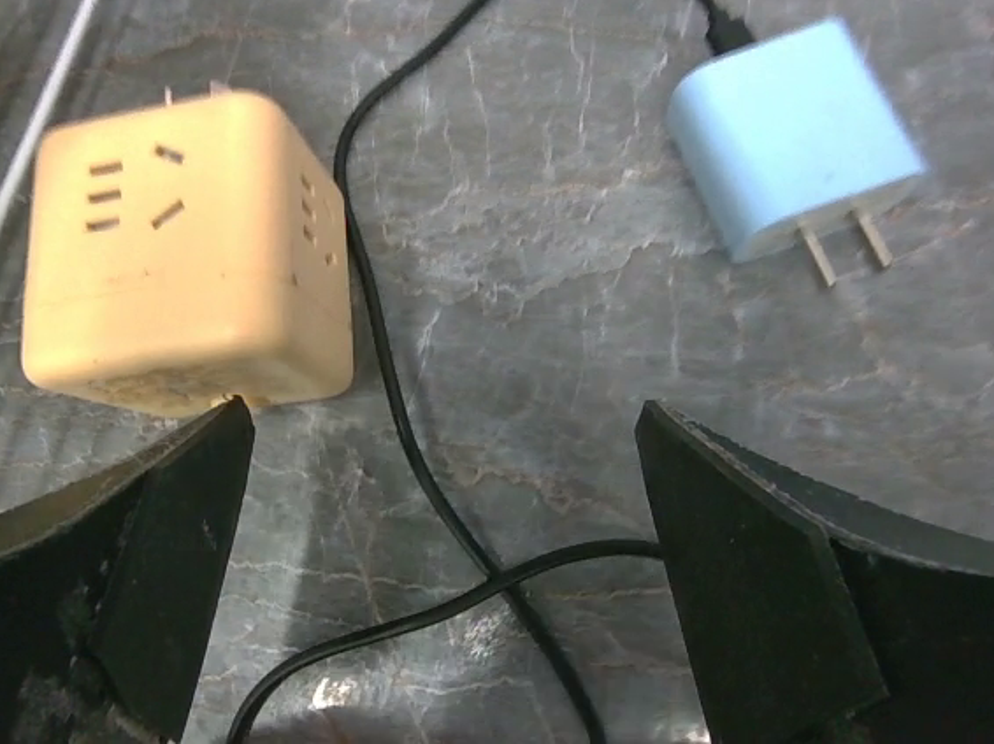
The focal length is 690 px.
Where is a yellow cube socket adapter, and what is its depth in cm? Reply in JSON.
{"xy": [185, 288], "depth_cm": 13.0}
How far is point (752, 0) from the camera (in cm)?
19.1
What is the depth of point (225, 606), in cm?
17.0
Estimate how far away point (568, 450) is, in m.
0.17
